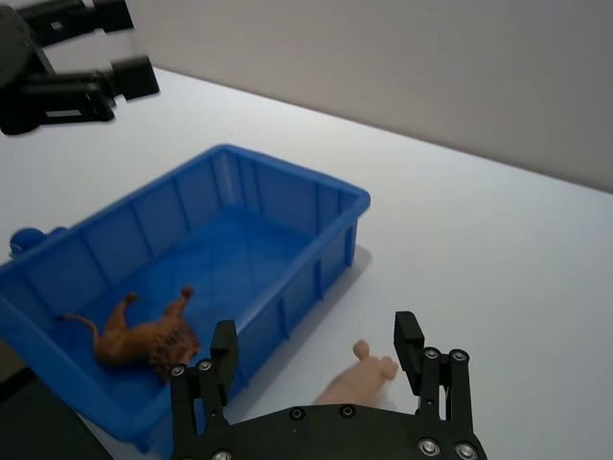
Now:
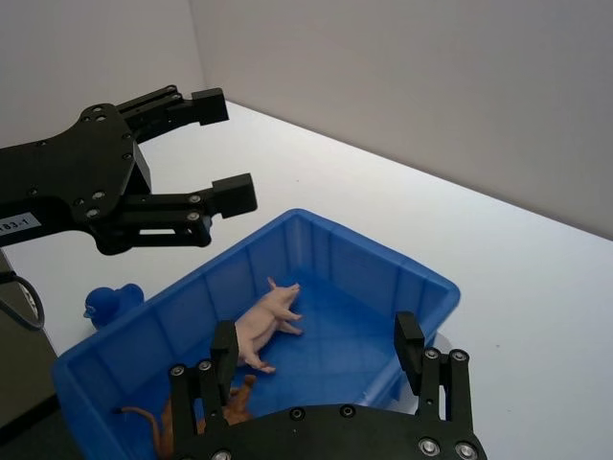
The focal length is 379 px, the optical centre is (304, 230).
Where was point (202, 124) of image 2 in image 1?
[106, 31]
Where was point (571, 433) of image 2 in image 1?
[467, 309]
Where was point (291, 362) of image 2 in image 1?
[223, 281]
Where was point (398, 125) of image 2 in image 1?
[324, 77]
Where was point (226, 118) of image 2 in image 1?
[131, 27]
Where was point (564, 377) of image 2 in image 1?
[465, 270]
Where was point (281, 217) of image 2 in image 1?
[207, 151]
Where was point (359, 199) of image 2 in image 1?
[290, 147]
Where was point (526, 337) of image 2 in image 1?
[435, 244]
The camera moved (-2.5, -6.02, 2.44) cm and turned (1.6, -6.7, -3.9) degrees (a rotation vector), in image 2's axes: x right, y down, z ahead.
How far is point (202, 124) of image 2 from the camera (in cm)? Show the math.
Match in image 1: (106, 31)
Lens distortion: small
Without the rotation = (106, 31) rotated by (-1.6, 6.7, 3.9) degrees = (174, 43)
Disparity in y = 43 - 124 = -81 px
Pixels from centre = 43 - 230 = -187 px
Depth = (focal length * move down - pixels from centre * move ahead) / disparity = (379 * (-6.02) - (-187) * 2.44) / (-81) = (-2281.58 - (-456.28)) / (-81) = -1825.3 / (-81) = 22.5 cm
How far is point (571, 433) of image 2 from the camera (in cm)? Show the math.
Match in image 1: (467, 309)
Lens distortion: small
Without the rotation = (467, 309) rotated by (-1.6, 6.7, 3.9) degrees = (517, 338)
Disparity in y = 338 - 433 = -95 px
Pixels from centre = 338 - 230 = 108 px
Depth = (focal length * move down - pixels from centre * move ahead) / disparity = (379 * (-6.02) - 108 * 2.44) / (-95) = (-2281.58 - 263.52) / (-95) = -2545.1 / (-95) = 26.8 cm
